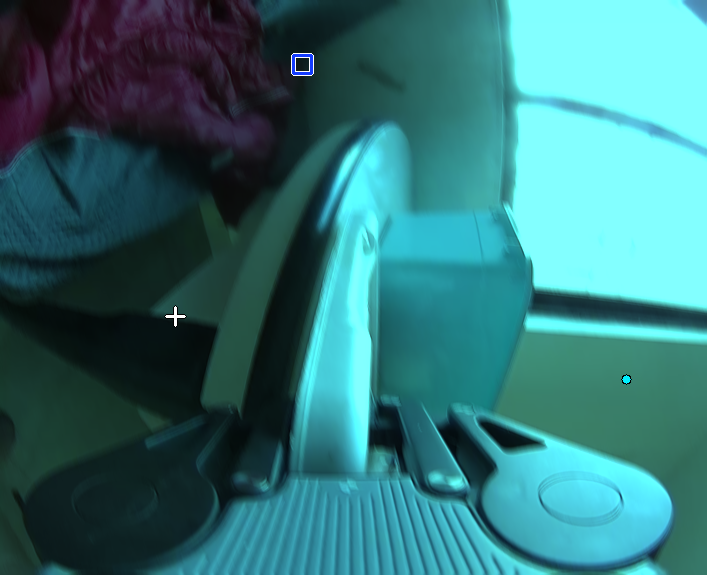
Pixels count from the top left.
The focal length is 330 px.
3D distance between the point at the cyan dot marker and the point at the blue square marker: 1660 millimetres
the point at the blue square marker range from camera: 717 millimetres
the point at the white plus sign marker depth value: 282 millimetres
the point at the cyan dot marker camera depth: 1027 millimetres
